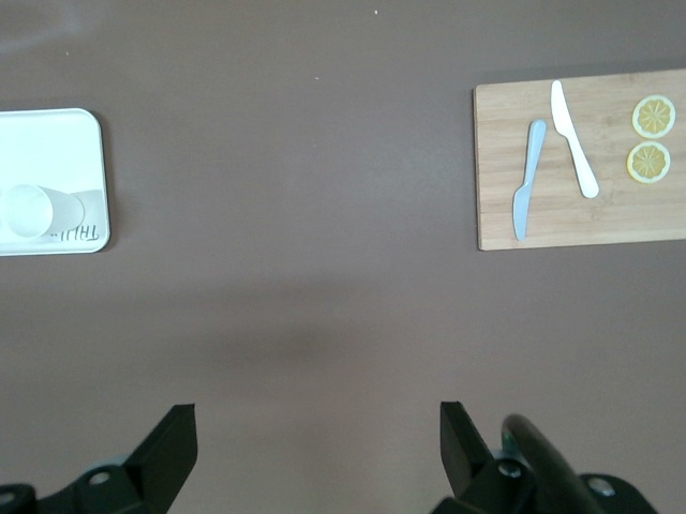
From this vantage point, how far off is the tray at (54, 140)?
0.635 meters
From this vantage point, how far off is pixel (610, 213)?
0.602 meters
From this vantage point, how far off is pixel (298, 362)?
0.655 meters
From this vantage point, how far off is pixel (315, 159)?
0.624 meters
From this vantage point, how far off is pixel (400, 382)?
0.651 meters
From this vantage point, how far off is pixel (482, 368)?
0.643 meters
